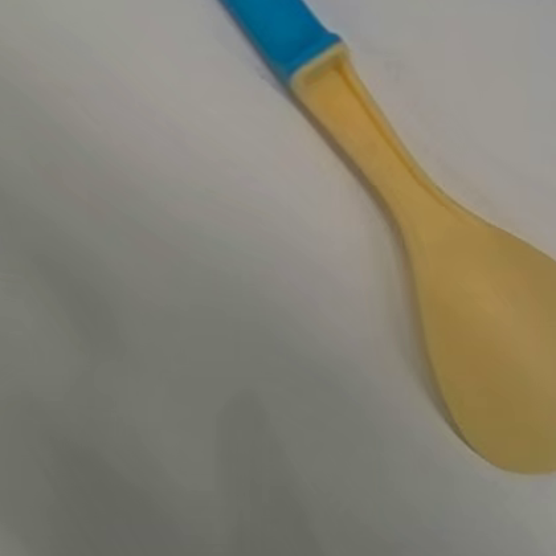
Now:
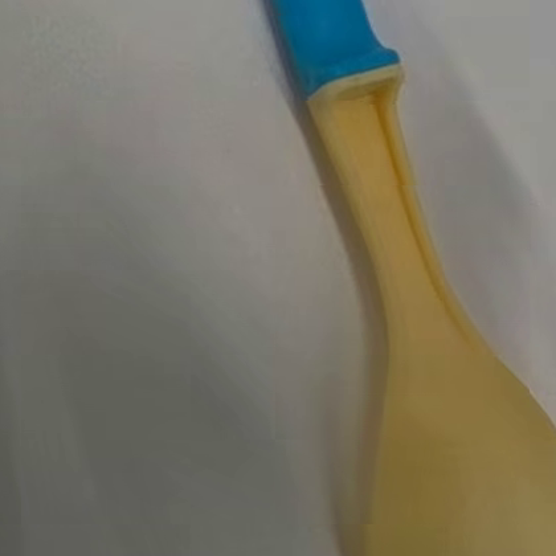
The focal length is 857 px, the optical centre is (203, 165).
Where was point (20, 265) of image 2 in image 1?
[125, 267]
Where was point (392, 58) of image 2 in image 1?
[336, 39]
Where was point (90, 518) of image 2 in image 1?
[229, 427]
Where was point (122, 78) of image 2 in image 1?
[153, 115]
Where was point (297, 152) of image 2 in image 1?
[294, 124]
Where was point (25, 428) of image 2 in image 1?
[164, 377]
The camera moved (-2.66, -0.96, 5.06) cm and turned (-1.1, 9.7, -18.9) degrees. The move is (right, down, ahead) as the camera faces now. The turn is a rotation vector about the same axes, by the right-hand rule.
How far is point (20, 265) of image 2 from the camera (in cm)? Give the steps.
Match in image 1: (125, 267)
Lens distortion: small
Without the rotation = (125, 267) rotated by (1.1, -9.7, 18.9) degrees = (-50, 198)
Parallax in x = -50 − 20 = -70 px
Pixels from centre = -50 − 203 = -253 px
Depth = (focal length × move right − pixels from centre × move ahead) / parallax = (857 × (-2.66) − (-253) × 5.06) / (-70) = (-2279.62 − (-1280.18)) / (-70) = -999.44 / (-70) = 14.3 cm
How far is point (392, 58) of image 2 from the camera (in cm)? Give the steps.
Match in image 1: (336, 39)
Lens distortion: small
Without the rotation = (336, 39) rotated by (1.1, -9.7, 18.9) degrees = (228, 50)
Parallax in x = 228 − 392 = -164 px
Pixels from centre = 228 − 203 = 25 px
Depth = (focal length × move right − pixels from centre × move ahead) / parallax = (857 × (-2.66) − 25 × 5.06) / (-164) = (-2279.62 − 126.5) / (-164) = -2406.12 / (-164) = 14.7 cm
